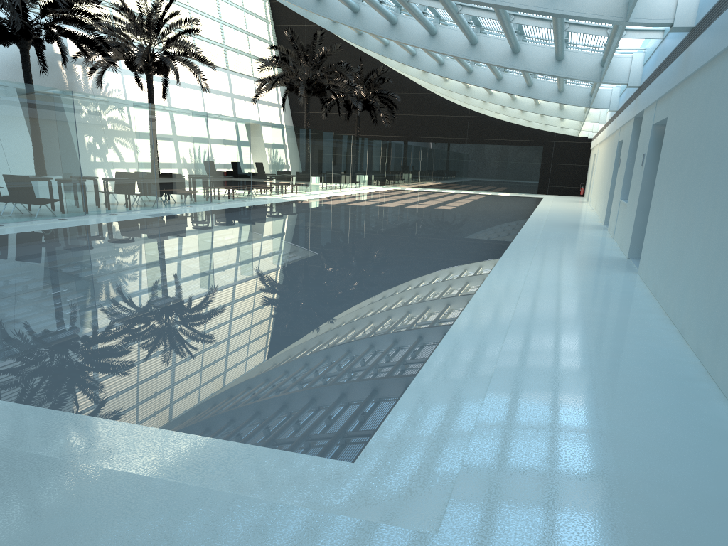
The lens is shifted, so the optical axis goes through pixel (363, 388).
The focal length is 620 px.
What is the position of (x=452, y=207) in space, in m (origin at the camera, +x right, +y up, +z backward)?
(3.31, 6.74, -23.17)

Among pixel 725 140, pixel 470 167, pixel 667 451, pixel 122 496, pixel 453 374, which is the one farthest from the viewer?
pixel 470 167

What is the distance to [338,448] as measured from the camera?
3493 mm

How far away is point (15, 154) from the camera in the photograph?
12406 mm

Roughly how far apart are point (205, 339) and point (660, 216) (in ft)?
21.2

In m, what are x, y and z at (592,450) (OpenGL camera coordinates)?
(1.29, -0.35, -3.50)

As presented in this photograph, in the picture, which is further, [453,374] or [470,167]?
[470,167]

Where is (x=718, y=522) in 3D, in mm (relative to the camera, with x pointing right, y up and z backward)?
(1618, -611, -2829)

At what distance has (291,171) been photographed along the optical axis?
2510 cm

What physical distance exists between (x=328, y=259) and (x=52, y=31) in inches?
491

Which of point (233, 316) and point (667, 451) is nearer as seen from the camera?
point (667, 451)

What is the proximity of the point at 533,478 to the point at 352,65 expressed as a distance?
1594 inches

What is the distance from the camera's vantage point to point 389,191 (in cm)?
3366

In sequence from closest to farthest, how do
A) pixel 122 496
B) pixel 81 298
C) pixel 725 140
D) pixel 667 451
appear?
pixel 122 496, pixel 667 451, pixel 725 140, pixel 81 298

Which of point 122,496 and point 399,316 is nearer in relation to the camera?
point 122,496

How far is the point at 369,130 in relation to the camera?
39.1 metres

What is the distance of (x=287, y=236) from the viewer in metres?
12.7

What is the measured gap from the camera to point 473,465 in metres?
3.26

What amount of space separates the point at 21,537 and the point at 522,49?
1457cm

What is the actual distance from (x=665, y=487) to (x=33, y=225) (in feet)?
42.4

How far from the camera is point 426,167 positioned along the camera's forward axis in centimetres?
3751

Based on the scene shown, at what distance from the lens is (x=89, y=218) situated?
1405cm

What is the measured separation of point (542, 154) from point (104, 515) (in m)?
37.4
